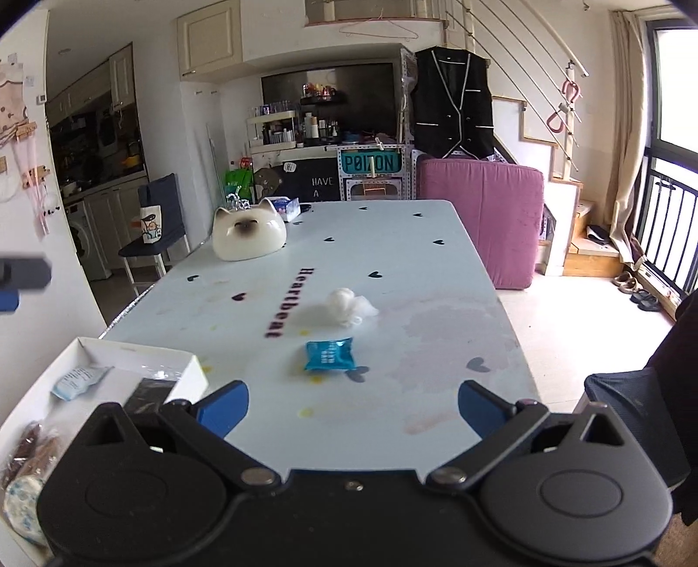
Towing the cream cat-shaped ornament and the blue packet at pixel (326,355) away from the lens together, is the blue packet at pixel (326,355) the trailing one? Yes
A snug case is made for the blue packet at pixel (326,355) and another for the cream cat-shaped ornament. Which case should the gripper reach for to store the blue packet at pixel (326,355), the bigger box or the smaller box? The smaller box
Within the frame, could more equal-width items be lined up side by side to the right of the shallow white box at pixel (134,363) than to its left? Yes
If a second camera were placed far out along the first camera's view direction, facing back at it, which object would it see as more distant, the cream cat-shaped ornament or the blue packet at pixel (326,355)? The blue packet
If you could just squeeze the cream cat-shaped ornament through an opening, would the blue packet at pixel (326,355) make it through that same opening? Yes
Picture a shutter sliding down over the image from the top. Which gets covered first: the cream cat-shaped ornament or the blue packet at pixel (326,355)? The cream cat-shaped ornament
